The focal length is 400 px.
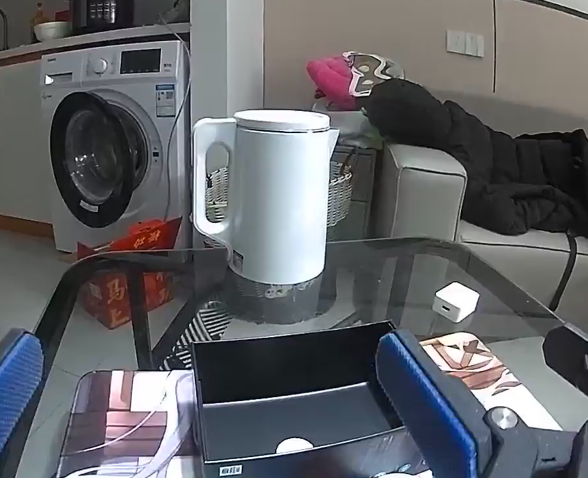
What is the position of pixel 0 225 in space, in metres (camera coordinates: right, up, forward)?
(-1.450, 0.052, 1.615)

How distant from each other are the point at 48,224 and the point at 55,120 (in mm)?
557

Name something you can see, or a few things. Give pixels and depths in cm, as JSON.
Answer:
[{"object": "washing machine", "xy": [115, 147], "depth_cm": 113.5}, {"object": "printed mat", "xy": [115, 441], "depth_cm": 26.8}, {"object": "small white charger cube", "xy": [455, 302], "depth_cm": 48.3}]

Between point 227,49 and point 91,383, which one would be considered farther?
point 227,49

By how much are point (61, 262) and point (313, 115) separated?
1307 mm

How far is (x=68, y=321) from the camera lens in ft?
1.41

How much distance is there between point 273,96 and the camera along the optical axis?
167.7 centimetres

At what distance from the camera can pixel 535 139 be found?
1219 mm

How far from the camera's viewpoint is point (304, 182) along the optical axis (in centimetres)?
51.0

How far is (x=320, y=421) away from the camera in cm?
31.6

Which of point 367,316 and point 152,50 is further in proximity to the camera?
point 152,50

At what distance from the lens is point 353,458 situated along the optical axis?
220 mm

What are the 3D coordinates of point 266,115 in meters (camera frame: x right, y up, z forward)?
(-0.034, 0.168, 0.527)

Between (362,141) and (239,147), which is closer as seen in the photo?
(239,147)

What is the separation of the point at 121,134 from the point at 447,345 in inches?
41.27

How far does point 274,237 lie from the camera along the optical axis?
52.7cm

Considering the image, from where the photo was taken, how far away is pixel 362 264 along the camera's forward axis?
624mm

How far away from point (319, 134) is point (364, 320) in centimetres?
23.8
